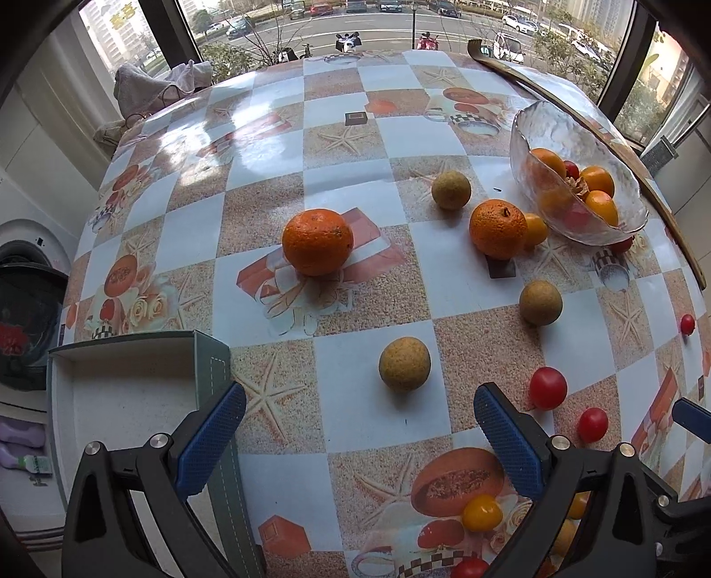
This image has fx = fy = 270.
| closer to viewer the grey open box located at x=133, y=383 vs the spot at pixel x=498, y=184 | grey open box located at x=133, y=383 |
| distance from camera to the spot at pixel x=147, y=201 (inches) | 8.0 |
| far object the spot at pixel x=437, y=363 vs the spot at pixel x=132, y=223 | spot at pixel x=132, y=223 |
| more remote of the spot at pixel x=212, y=461 and the spot at pixel x=408, y=284 | spot at pixel x=408, y=284 |
| the spot at pixel x=585, y=207 distance from lens (inches) | 4.3 |
